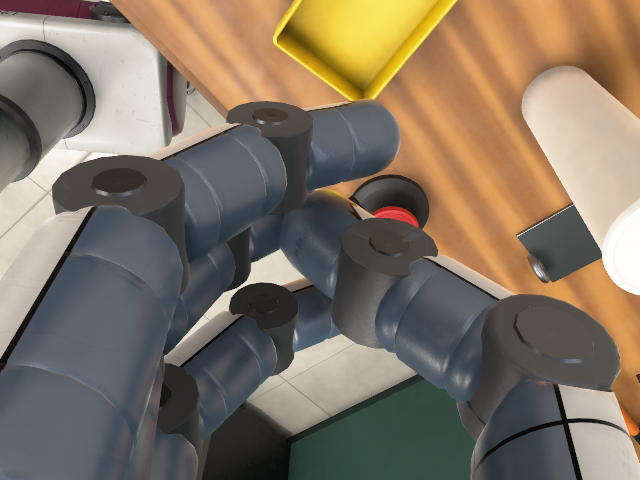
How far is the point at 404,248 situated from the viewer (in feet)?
0.35

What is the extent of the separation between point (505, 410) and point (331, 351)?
2.23 metres

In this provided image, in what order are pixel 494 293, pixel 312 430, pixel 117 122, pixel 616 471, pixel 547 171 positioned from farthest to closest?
pixel 312 430
pixel 117 122
pixel 547 171
pixel 494 293
pixel 616 471

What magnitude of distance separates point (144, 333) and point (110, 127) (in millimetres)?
1158

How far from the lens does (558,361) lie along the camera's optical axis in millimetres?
86

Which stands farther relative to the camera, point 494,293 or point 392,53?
point 392,53

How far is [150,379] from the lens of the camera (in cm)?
6.1

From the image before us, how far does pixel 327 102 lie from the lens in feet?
2.25

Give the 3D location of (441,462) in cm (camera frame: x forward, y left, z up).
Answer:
(191.9, -41.8, -76.5)

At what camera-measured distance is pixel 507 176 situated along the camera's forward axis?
73.7cm

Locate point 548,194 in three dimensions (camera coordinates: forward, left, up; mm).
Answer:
(750, -307, 61)

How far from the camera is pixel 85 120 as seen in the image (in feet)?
3.63

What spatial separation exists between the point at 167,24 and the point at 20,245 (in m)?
1.67

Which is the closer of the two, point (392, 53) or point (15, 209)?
point (392, 53)

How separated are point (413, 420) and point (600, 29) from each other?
176.3cm

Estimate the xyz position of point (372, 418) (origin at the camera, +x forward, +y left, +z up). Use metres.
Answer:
(2.279, -0.214, -0.728)

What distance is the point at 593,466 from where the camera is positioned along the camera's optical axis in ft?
0.23

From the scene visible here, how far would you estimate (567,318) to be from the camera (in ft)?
0.31

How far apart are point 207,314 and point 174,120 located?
1160 millimetres

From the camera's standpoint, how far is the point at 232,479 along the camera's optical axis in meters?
2.13

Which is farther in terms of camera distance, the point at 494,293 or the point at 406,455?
the point at 406,455

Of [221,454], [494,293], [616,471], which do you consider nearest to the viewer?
[616,471]

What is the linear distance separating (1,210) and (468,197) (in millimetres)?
1749
